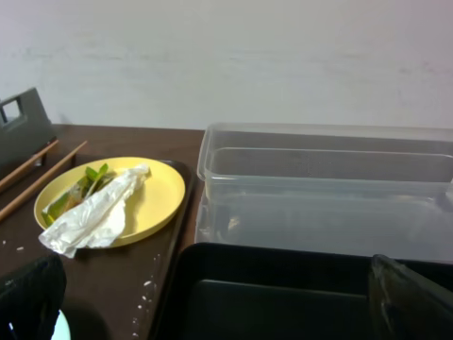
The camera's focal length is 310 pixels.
[request] Looking at the image, are the gripper's fingertips to the left or to the right of the yellow plate at pixel (152, 204)?
[reply] Right
[request] which way should the gripper go, right or left, to give the white napkin at pixel (92, 217) more room?
[reply] Right
[request] Assess: does a 4.6in forward motion of the gripper take the fingertips past the yellow plate at pixel (152, 204)? True or false?
[reply] False
[request] Would the fingertips undershoot the white napkin at pixel (92, 217) if the gripper advanced 10in? True or false?
[reply] False
